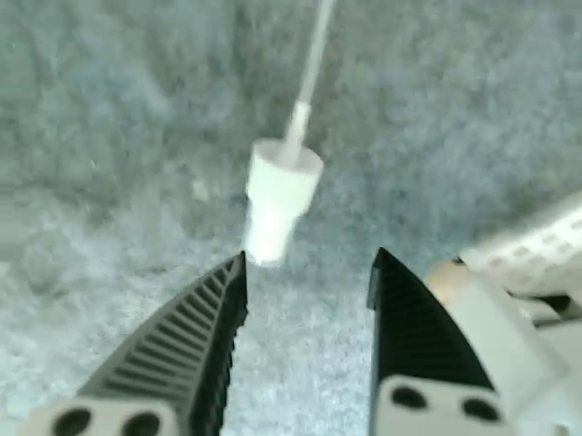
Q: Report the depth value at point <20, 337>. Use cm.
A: 17.0
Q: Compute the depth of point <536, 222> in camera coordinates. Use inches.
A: 6.1
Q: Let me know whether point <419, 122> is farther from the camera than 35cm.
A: No.
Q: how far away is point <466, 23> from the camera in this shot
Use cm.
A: 13.2
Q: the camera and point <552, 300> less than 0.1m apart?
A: No.
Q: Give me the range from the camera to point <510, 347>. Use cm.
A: 14.4
